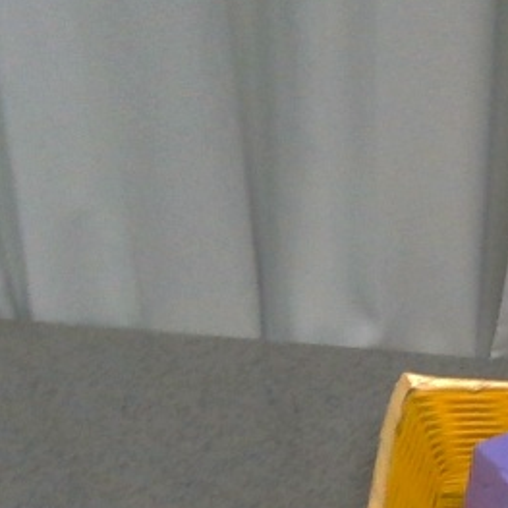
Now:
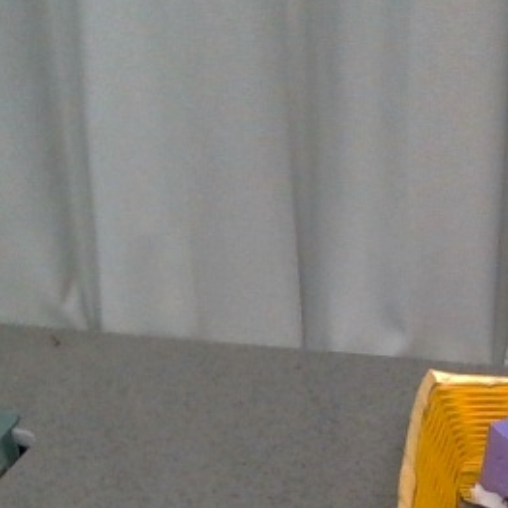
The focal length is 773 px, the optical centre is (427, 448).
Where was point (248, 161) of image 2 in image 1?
[189, 124]
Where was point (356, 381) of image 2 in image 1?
[321, 379]
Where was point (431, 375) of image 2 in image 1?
[406, 380]
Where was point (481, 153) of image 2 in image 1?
[464, 115]
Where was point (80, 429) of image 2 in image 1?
out of view
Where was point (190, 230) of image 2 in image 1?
[125, 205]
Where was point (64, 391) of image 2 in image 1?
out of view
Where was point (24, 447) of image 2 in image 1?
out of view
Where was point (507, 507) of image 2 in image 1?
out of view
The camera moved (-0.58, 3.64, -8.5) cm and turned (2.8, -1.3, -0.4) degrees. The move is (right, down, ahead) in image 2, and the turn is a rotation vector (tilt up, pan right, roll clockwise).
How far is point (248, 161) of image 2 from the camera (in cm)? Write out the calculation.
Same point in image 1: (189, 124)
Lens distortion: small
Corrected for the turn = (189, 124) rotated by (-2.8, 1.3, 0.4) degrees = (214, 168)
Parallax in x = 214 - 248 = -34 px
Pixels from centre = 214 - 427 = -213 px
Depth = (focal length · move right - pixels from centre · move ahead) / parallax = (773 · (-0.58) - (-213) · (-8.5)) / (-34) = (-448.34 - 1810.5) / (-34) = -2258.84 / (-34) = 66.4 cm
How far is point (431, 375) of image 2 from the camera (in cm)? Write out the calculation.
Same point in image 1: (406, 380)
Lens distortion: small
Corrected for the turn = (406, 380) rotated by (-2.8, 1.3, 0.4) degrees = (424, 418)
Parallax in y = 418 - 375 = 43 px
Pixels from centre = 418 - 448 = -30 px
Depth = (focal length · move down - pixels from centre · move ahead) / parallax = (773 · 3.64 - (-30) · (-8.5)) / 43 = (2813.72 - 255) / 43 = 2558.72 / 43 = 59.5 cm
